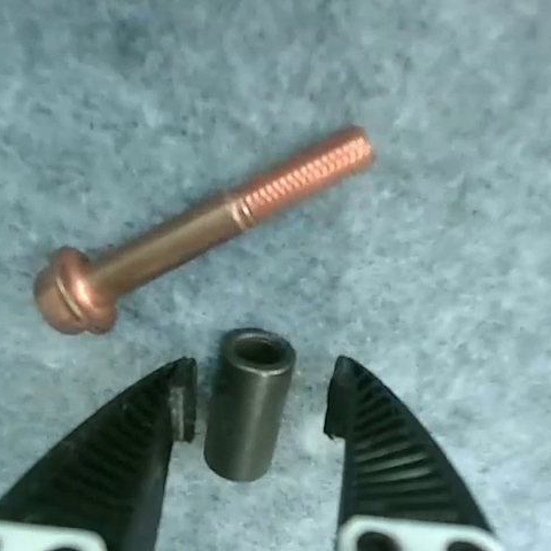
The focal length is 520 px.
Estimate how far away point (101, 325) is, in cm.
11.1
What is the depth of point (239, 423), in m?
0.12
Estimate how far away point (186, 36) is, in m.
0.10
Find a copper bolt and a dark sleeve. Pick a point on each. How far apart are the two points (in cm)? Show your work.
Copper bolt: pixel (192, 234), depth ≈ 10.5 cm
Dark sleeve: pixel (250, 403), depth ≈ 11.2 cm
Offset across the image ≈ 3.8 cm
Depth offset = 11.2 − 10.5 = 0.7 cm
Distance = √(offset across the image² + depth offset²) = √(3.8² + 0.7²) = 3.9 cm
